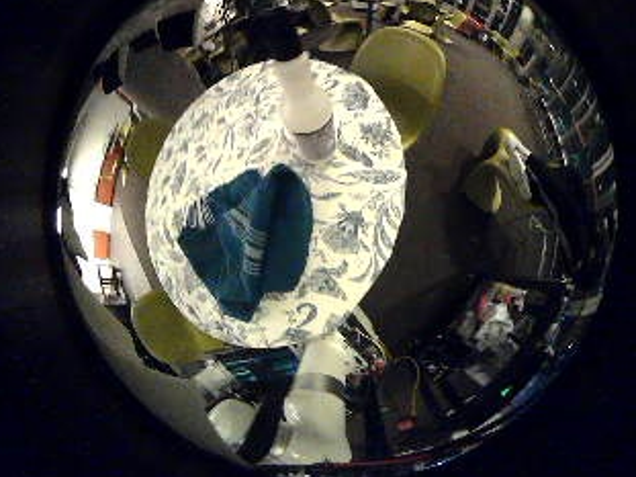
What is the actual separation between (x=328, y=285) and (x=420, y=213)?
1068 mm

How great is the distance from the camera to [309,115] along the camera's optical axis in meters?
0.165

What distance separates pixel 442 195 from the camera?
38.14 inches

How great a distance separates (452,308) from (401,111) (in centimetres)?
145.3

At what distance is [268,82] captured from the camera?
1.077 feet

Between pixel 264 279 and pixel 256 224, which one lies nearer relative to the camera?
pixel 256 224

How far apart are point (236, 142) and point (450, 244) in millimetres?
1470

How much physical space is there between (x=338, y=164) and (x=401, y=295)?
1.121 m

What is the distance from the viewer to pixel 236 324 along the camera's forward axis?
336 mm

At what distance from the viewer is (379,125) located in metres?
0.272

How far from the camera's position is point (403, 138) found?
55.2cm

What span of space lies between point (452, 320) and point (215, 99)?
74.22 inches

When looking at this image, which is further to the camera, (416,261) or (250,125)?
(416,261)

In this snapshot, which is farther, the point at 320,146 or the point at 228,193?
the point at 228,193

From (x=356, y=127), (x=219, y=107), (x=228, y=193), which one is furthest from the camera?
(x=219, y=107)

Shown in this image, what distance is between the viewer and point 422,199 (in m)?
1.002

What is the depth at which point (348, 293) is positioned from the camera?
0.293 metres

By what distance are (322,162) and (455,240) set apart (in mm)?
1298

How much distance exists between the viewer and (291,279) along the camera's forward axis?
0.278 meters

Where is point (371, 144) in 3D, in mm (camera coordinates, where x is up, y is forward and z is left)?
(200, 278, -113)

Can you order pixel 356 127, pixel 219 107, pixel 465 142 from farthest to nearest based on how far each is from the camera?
pixel 465 142 → pixel 219 107 → pixel 356 127

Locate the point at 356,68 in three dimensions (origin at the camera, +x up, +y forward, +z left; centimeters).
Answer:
(79.4, 43.0, -16.0)

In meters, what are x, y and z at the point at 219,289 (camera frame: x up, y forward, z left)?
(-0.106, 0.276, 0.189)
